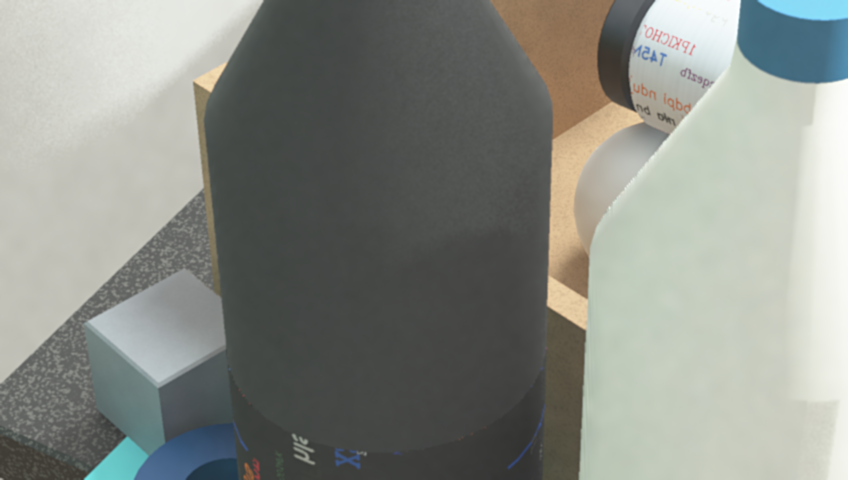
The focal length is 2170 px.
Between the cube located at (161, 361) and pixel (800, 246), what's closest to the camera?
pixel (800, 246)

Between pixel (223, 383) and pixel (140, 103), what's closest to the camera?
pixel (223, 383)

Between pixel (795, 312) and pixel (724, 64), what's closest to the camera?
pixel (795, 312)

